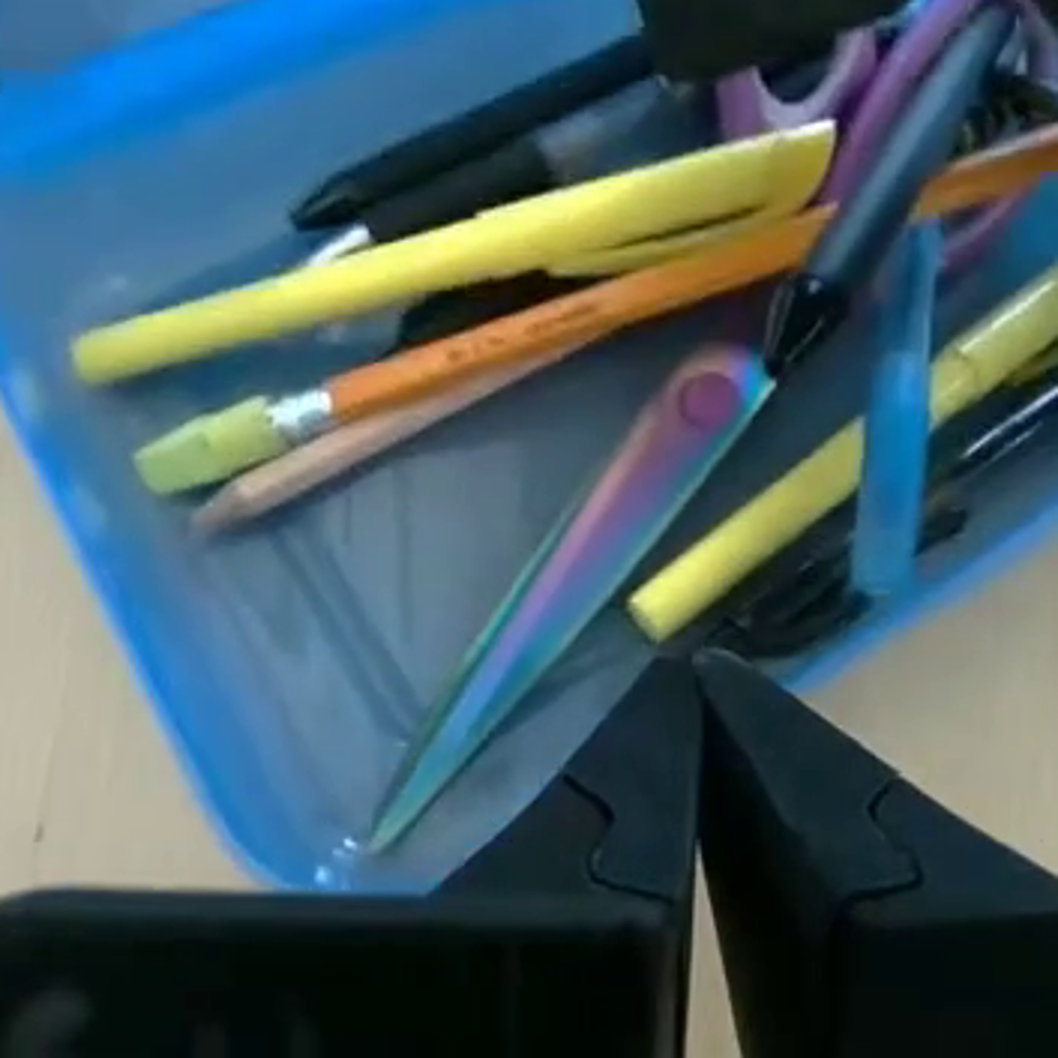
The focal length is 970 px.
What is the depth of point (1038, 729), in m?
0.170
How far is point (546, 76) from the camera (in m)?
0.191
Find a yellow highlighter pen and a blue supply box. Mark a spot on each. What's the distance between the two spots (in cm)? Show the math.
Yellow highlighter pen: pixel (630, 202), depth ~ 15.1 cm
Blue supply box: pixel (298, 624), depth ~ 16.8 cm
Difference across the image ~ 8.8 cm
Depth difference = 16.8 - 15.1 = 1.7 cm
Distance = sqrt(difference across the image**2 + depth difference**2) = sqrt(8.8**2 + 1.7**2) = 9.0 cm
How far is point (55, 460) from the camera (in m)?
0.177
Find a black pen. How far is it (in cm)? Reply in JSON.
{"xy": [615, 67], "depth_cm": 19.4}
